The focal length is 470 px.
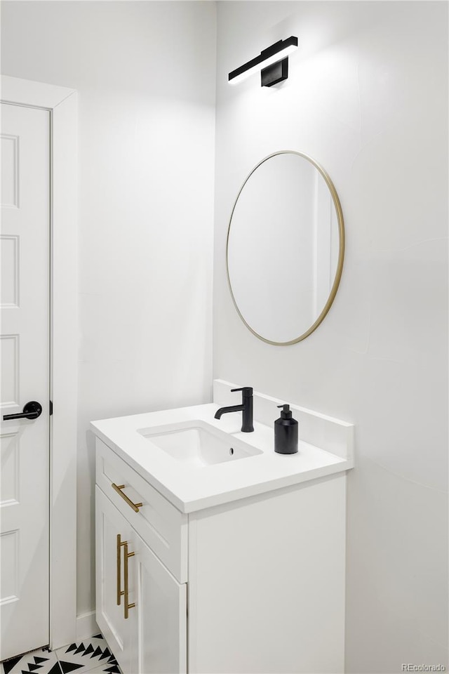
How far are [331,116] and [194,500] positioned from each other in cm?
118

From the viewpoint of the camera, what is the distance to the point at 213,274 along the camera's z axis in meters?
2.09

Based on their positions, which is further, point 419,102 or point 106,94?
point 106,94

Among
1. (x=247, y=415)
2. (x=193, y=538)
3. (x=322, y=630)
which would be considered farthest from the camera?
(x=247, y=415)

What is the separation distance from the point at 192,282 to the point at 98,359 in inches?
20.2

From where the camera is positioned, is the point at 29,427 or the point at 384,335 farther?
the point at 29,427

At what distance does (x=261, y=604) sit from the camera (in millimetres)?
1278

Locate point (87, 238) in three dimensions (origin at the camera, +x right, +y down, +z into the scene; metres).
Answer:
(-0.52, -0.37, 1.80)

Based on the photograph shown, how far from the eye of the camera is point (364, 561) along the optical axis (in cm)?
138

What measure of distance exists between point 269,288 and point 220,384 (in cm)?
51

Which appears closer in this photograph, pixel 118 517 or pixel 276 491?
pixel 276 491

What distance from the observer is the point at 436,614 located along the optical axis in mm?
1185

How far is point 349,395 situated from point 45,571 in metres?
1.32

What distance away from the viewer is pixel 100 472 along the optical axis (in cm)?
174

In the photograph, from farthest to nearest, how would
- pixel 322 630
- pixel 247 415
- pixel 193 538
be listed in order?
pixel 247 415, pixel 322 630, pixel 193 538

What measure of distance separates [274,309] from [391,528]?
2.57 feet

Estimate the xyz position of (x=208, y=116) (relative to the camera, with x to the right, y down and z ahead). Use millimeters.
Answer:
(-71, -947, 2035)

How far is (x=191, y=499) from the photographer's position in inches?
45.0

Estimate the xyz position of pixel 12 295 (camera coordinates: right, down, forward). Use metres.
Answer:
(-0.76, -0.15, 1.69)

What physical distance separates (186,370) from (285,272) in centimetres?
67

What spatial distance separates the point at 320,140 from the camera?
1.49 metres

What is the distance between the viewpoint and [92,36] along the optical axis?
5.81ft

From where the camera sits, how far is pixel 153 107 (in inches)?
74.9
